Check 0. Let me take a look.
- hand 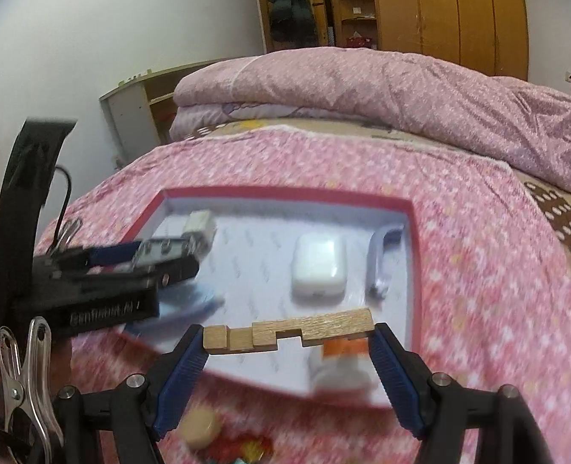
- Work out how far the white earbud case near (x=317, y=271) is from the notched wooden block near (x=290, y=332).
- 86 mm.
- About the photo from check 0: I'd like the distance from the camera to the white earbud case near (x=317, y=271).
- 191 mm.
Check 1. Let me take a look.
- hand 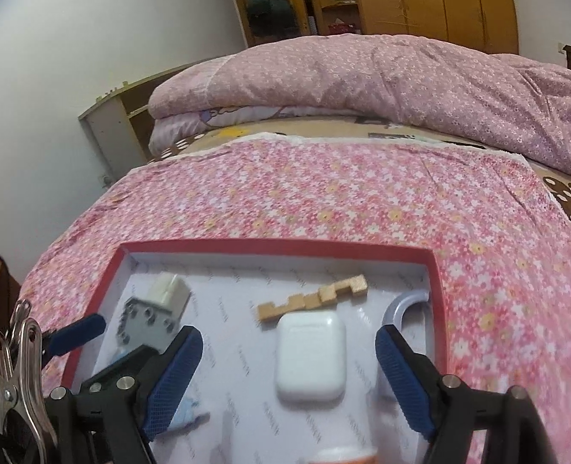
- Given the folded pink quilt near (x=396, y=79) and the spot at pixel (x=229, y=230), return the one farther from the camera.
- The folded pink quilt near (x=396, y=79).
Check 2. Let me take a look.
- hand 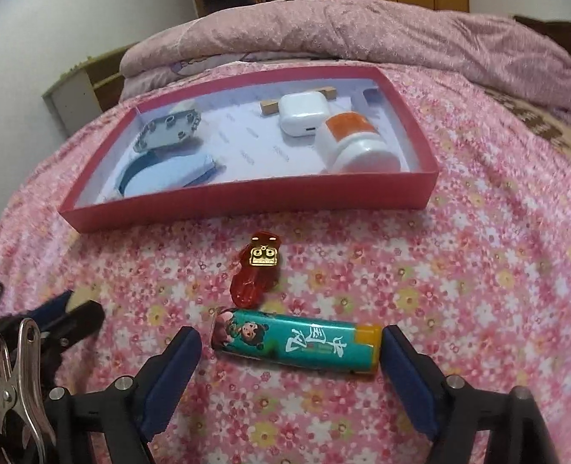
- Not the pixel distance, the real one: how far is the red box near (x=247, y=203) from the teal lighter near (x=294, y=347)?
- 84 mm.
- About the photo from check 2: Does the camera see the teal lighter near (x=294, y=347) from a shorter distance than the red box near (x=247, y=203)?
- Yep.
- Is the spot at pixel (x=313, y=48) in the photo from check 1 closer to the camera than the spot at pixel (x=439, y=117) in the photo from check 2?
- Nope.
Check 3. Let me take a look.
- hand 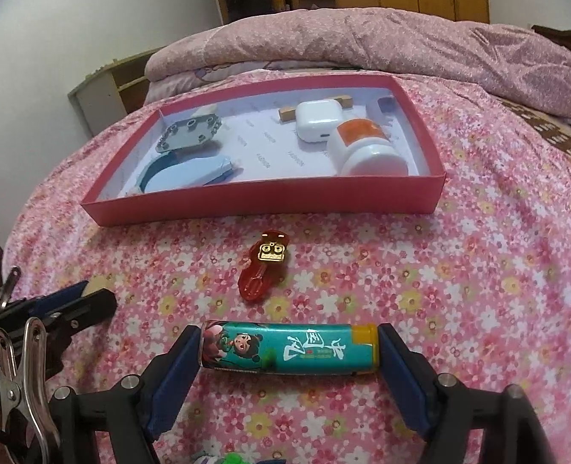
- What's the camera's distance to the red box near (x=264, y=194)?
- 152 mm.
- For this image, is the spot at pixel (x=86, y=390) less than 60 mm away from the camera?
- Nope.
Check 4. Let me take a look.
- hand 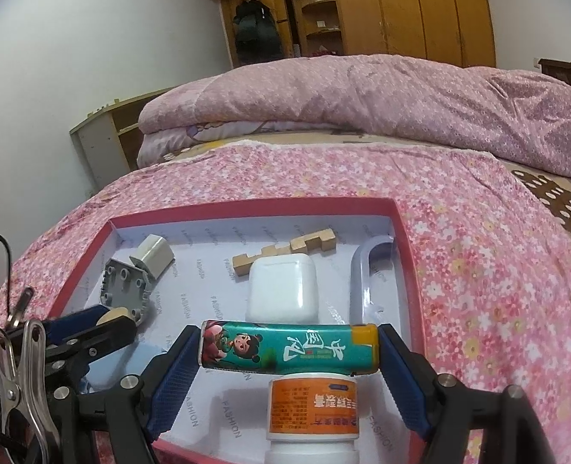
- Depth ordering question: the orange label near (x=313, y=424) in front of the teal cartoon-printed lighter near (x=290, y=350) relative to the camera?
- Yep.
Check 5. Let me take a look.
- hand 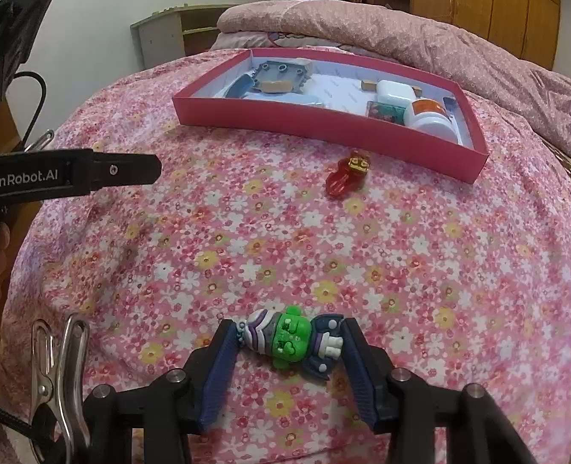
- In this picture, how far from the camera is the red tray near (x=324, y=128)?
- 191 mm.
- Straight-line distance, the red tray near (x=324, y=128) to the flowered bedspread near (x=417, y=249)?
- 114 mm.
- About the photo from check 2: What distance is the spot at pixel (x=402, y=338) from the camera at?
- 92 mm.
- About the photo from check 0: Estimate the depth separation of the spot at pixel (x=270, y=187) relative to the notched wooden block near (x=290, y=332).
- 150 mm.
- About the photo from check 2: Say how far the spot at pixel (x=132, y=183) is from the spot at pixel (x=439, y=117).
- 272 mm.
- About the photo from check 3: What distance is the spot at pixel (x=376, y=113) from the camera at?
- 202 mm.
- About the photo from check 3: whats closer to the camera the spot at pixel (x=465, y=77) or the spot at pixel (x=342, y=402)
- The spot at pixel (x=342, y=402).
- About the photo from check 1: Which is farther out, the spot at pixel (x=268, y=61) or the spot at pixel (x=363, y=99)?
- The spot at pixel (x=268, y=61).
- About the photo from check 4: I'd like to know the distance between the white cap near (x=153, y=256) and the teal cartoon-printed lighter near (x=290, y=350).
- 144 mm.
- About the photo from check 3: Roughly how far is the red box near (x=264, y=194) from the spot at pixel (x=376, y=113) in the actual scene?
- 132 mm.
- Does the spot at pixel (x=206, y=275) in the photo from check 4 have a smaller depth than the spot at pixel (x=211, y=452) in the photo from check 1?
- Nope.
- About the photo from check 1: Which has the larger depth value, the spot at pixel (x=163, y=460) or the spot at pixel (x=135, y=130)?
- The spot at pixel (x=135, y=130).
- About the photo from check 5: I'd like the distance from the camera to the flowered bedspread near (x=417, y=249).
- 142 mm.
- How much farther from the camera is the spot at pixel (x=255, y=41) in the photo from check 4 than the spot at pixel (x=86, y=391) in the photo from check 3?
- 2315 mm.
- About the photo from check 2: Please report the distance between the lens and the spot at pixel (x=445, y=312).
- 111 mm.
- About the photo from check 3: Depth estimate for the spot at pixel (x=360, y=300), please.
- 124 mm.
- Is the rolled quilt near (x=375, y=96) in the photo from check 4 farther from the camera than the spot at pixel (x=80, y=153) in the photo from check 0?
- Nope.
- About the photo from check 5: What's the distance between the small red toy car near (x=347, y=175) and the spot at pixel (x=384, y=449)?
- 159 mm.
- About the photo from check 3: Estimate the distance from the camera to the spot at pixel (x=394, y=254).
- 136 mm.
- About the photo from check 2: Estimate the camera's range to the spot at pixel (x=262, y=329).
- 111 mm.
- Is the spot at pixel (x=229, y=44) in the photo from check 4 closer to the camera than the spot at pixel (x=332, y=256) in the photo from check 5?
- Nope.
